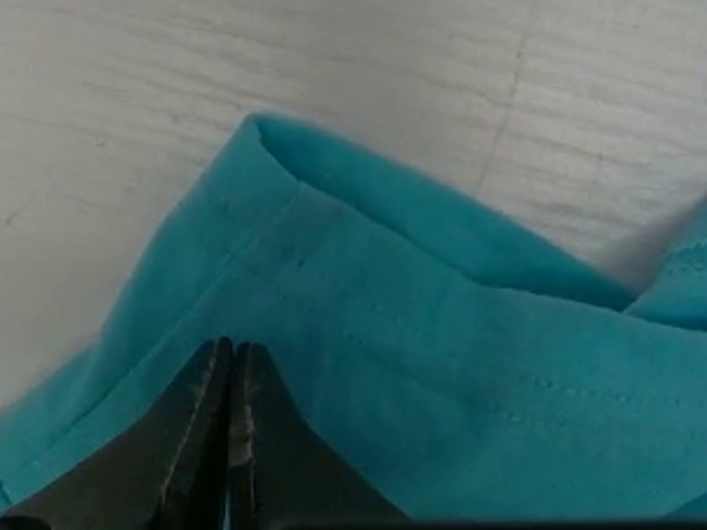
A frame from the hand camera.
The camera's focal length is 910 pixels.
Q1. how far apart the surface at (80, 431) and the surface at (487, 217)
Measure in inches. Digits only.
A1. 3.0

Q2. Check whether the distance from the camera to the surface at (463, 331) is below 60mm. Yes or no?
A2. no

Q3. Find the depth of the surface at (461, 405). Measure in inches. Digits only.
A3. 5.8

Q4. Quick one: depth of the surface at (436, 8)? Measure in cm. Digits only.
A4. 14.6

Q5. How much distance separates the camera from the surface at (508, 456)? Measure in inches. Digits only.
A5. 5.8

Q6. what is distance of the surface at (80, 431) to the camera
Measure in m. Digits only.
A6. 0.153

